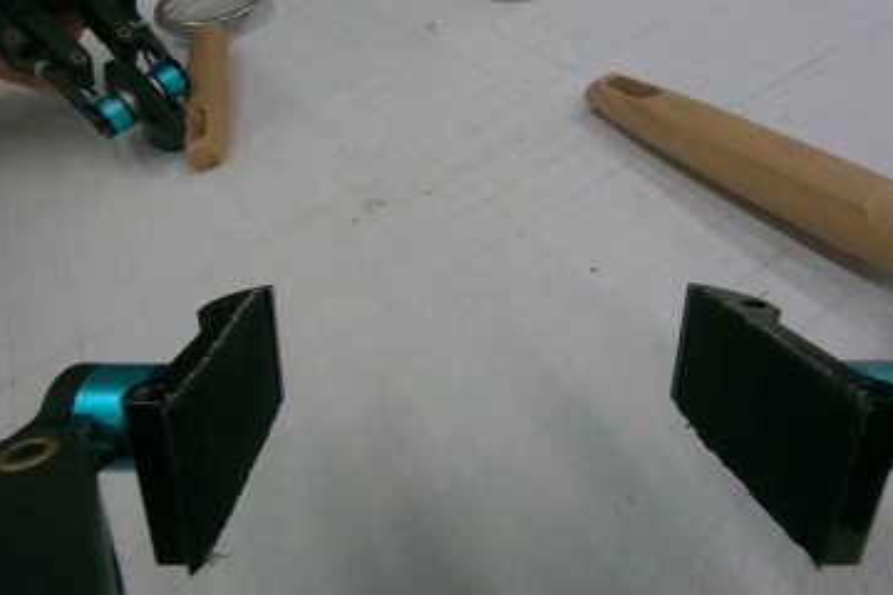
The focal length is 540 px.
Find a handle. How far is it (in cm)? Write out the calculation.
Location: (857, 209)
Edges: (751, 202), (782, 135)
Size in the image = √((782 − 751)² + (202 − 135)²) = 74 px
Real size ≈ 2.0 cm
Distance from the camera = focal length × real size ÷ size in the image = 540 × 2.0 ÷ 74 = 14.6 cm
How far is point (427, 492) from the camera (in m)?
0.129
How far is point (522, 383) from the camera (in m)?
0.144
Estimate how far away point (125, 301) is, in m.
0.190
